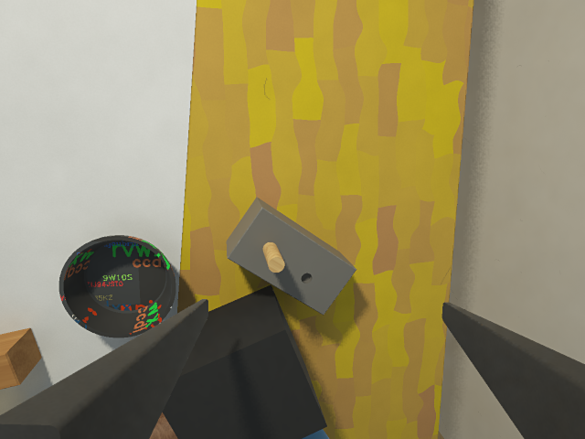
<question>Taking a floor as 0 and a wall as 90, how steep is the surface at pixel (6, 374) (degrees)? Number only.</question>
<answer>0</answer>
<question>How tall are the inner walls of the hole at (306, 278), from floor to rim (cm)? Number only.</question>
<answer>0.4</answer>
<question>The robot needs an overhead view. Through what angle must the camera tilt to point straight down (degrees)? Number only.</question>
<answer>17</answer>
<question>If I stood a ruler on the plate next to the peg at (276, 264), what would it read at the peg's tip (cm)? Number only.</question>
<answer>2.6</answer>
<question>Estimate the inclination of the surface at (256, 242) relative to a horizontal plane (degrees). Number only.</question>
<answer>0</answer>
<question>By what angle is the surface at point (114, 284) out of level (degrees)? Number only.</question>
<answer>0</answer>
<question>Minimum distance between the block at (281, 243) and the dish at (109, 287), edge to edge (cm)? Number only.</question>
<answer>3.3</answer>
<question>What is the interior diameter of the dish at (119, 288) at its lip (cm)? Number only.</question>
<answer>5.8</answer>
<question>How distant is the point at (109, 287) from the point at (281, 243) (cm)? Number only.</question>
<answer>11.3</answer>
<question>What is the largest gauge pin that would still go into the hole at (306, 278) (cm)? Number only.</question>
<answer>0.7</answer>
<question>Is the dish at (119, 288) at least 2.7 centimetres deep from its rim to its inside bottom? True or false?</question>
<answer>False.</answer>
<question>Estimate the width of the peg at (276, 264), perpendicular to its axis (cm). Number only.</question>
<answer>0.8</answer>
